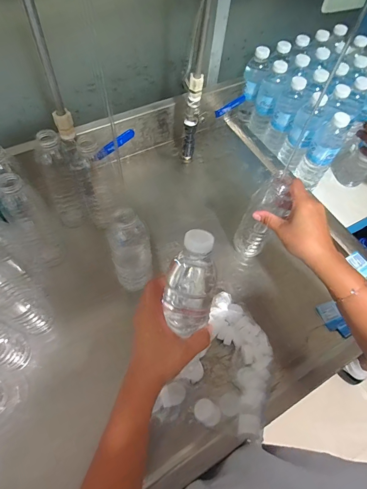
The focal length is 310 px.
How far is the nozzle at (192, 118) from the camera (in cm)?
63.7
